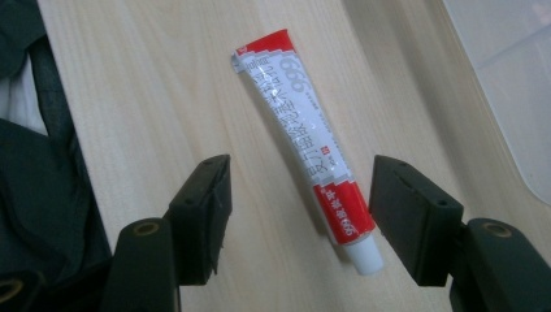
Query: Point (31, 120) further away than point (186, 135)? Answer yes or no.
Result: yes
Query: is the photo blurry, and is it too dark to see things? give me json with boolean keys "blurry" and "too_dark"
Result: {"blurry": false, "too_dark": false}
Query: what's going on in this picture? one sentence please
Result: a red and silvery-white tube with a white cap lies on a light wood-look surface between two gripper fingers, with dark fabric on the left and part of a clear plastic container at the top right.
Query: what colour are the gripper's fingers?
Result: black
